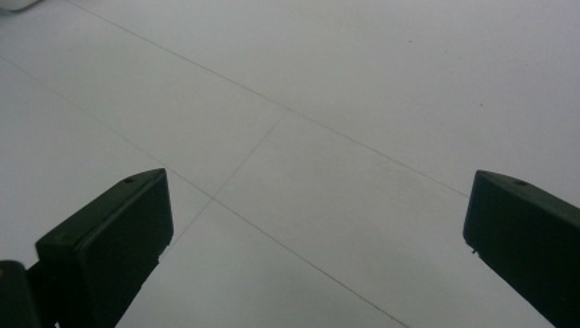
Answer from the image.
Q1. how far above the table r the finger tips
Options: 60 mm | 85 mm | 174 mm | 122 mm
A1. 85 mm

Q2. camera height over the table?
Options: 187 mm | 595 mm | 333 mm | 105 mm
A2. 187 mm

